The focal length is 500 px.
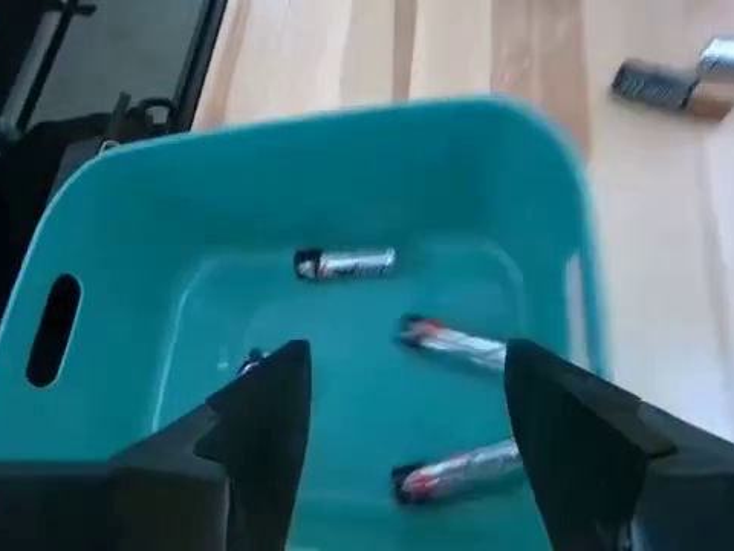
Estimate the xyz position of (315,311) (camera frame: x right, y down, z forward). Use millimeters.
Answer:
(-24, 17, 233)

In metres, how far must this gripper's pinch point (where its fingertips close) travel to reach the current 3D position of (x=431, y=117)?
0.093

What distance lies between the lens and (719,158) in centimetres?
20.8

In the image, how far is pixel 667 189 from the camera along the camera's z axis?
20.9 cm

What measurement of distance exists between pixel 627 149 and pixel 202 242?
206 mm

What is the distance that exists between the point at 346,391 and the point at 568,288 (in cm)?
10.6

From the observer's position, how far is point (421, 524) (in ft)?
0.597

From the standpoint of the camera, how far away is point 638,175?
216 millimetres

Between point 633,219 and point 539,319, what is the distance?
2.49 inches

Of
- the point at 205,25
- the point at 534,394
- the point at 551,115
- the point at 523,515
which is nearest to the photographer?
the point at 534,394

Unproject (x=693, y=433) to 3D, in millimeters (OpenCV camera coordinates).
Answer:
(43, 21, 64)

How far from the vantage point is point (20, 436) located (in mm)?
182

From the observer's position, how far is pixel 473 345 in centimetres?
20.3

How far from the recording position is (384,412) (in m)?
0.205

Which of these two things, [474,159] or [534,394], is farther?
[474,159]

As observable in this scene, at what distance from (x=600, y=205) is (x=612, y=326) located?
5.5 cm

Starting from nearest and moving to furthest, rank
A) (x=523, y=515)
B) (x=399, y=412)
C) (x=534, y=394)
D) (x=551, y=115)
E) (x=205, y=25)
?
(x=534, y=394) → (x=523, y=515) → (x=399, y=412) → (x=551, y=115) → (x=205, y=25)

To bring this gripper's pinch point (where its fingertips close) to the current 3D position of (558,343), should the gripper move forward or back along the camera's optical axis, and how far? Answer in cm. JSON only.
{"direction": "forward", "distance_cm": 5.7}

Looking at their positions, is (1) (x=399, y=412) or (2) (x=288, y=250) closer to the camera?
(1) (x=399, y=412)

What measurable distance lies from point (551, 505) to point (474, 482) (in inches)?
4.12

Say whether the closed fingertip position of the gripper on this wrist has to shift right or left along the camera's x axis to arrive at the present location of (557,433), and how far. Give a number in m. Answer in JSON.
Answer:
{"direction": "right", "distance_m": 0.022}

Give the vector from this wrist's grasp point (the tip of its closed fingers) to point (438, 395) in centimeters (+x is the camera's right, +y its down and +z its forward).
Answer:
(2.0, 3.0, 9.2)

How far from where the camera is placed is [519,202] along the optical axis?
181mm

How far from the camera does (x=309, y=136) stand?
0.183 meters

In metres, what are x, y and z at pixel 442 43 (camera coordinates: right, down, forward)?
(0.043, -0.132, 0.281)

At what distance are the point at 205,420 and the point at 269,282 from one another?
182mm

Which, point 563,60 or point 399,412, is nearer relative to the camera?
point 399,412
